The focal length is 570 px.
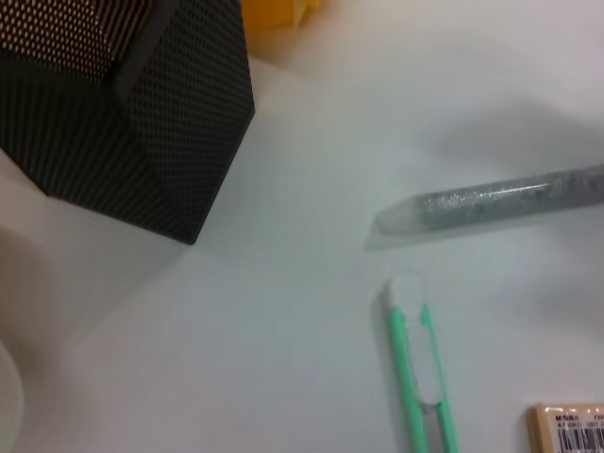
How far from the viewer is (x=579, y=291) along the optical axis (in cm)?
22.7

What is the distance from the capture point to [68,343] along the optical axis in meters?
0.224

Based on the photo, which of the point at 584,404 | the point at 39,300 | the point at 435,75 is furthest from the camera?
the point at 435,75

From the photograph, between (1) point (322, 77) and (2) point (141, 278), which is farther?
(1) point (322, 77)

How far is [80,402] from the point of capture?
0.706 feet

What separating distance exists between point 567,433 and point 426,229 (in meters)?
0.089

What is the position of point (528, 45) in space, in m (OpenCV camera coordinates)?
(0.109, -0.086, 0.272)

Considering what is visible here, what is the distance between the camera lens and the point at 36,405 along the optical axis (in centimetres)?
21.5

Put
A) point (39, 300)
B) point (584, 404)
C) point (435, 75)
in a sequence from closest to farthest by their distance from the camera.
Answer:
point (584, 404) < point (39, 300) < point (435, 75)

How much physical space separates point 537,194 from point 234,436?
0.490ft

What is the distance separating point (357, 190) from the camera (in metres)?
0.245

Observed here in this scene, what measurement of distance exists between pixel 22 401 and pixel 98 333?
5.8 centimetres

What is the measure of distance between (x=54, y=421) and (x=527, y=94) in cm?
23.8

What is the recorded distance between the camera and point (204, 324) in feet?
0.739

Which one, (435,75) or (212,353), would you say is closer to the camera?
(212,353)

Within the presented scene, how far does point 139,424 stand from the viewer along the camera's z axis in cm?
21.2

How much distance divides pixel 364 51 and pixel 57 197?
0.503ft

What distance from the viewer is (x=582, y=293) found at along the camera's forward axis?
0.744 feet

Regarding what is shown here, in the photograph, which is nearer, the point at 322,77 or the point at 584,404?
the point at 584,404

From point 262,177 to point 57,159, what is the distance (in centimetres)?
8.4

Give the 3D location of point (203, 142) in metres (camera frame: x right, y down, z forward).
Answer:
(-0.033, -0.031, 0.209)

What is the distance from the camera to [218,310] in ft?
0.745

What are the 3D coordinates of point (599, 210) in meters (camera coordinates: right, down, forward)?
(0.126, -0.007, 0.240)
